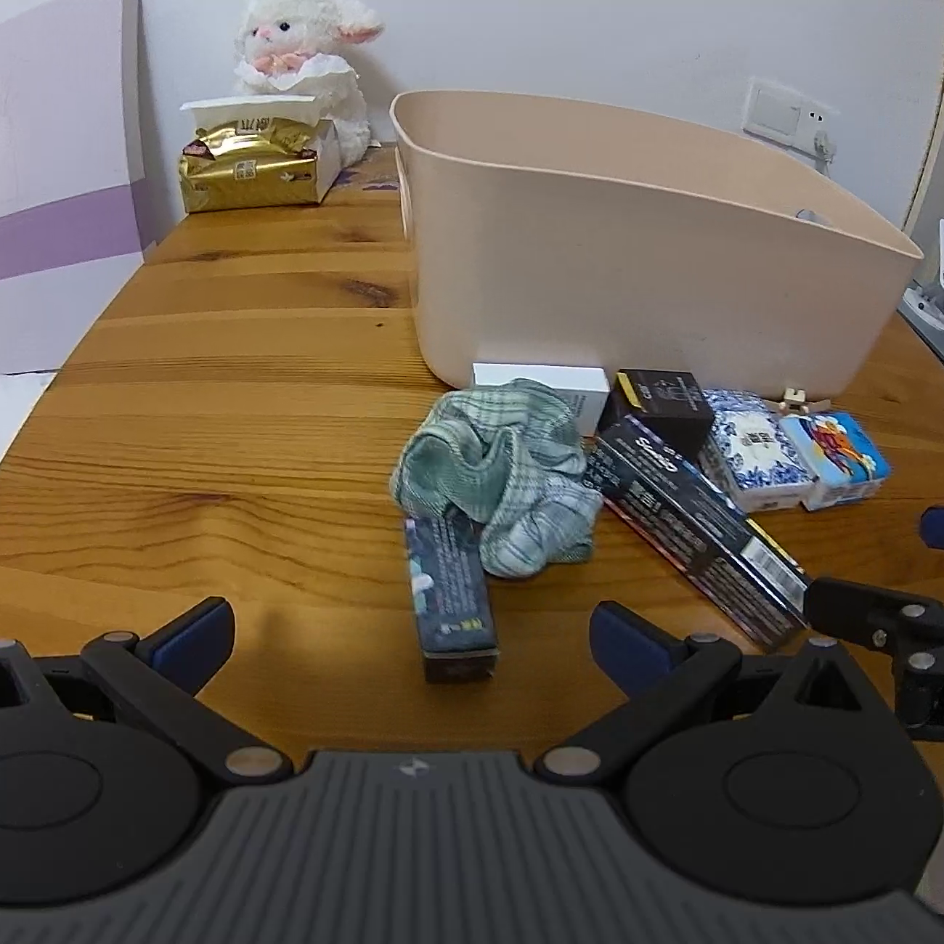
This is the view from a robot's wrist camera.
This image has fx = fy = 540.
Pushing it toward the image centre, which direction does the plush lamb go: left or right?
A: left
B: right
B: right
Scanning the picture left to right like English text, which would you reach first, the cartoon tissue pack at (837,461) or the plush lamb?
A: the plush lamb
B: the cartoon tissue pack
A: the plush lamb
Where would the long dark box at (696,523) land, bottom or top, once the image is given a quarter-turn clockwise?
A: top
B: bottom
B: bottom
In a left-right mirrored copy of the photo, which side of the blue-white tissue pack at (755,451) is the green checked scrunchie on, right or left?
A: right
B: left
A: right
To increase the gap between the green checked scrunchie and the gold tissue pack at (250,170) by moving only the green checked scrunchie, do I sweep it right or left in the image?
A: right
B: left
A: right
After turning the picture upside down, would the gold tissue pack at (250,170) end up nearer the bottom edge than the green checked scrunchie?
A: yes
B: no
A: yes
